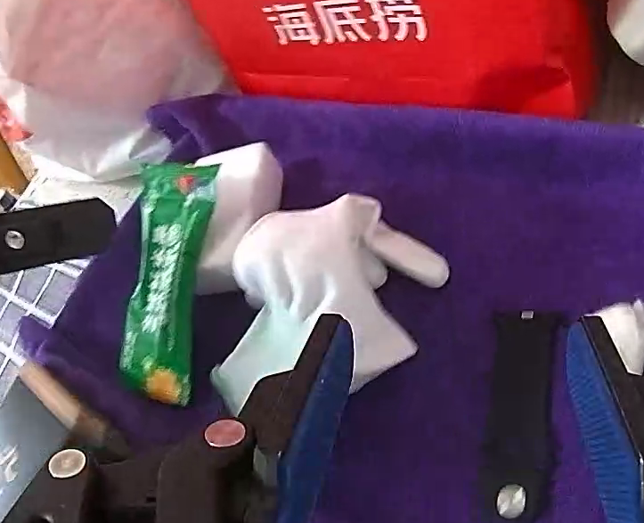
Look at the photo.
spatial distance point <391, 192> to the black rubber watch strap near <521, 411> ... 139 mm
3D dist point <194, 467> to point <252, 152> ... 251 mm
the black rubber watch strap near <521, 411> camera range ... 203 mm
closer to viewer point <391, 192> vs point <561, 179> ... Point <561, 179>
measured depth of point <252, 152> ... 310 mm
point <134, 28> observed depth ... 333 mm
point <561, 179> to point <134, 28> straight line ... 285 mm
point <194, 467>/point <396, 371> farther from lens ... Point <396, 371>
